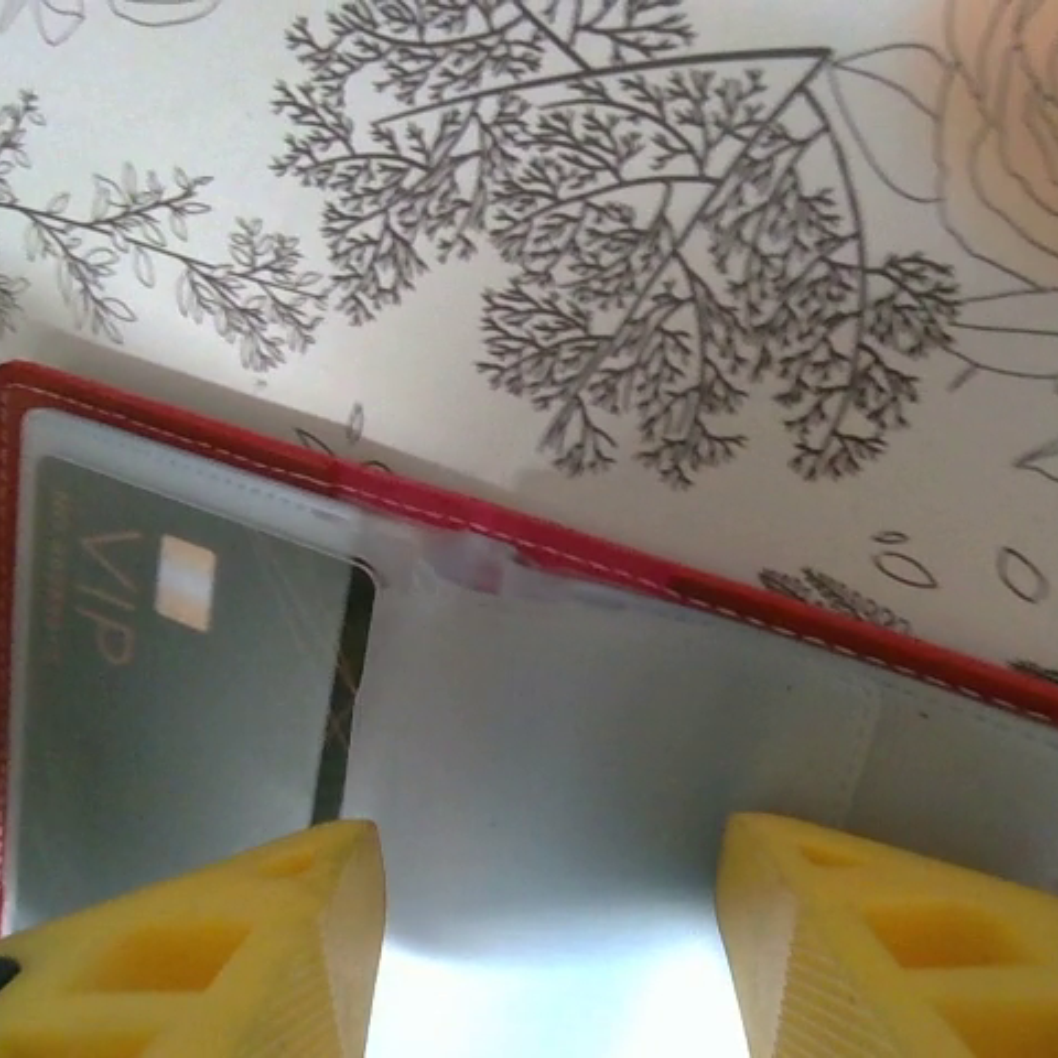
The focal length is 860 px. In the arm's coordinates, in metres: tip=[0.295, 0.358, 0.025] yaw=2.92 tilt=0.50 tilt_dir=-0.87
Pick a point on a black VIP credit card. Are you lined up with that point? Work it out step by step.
Black VIP credit card: at (195, 644)
Going straight down, the gripper lands at: (579, 829)
Error right in the image ≈ -0.050 m
Error up in the image ≈ 0.019 m
Image right, in the arm's axes = (cos(yaw), sin(yaw)) = (cos(2.92), sin(2.92)) = (-0.976, 0.220)
Image up, in the arm's axes = (-sin(yaw), cos(yaw)) = (-0.220, -0.976)
Move = error right × image right + error up × image up = -0.050 × (-0.976, 0.220) + 0.019 × (-0.220, -0.976) = (0.045, -0.030) m
Goal = tip + move = (0.295, 0.358) + (0.045, -0.030) = (0.340, 0.328) m
Length of the move = √(0.045² + (-0.030)²) = 0.054 m
Lined up (within 0.02 m)? 0.054 ≥ 0.02, so no
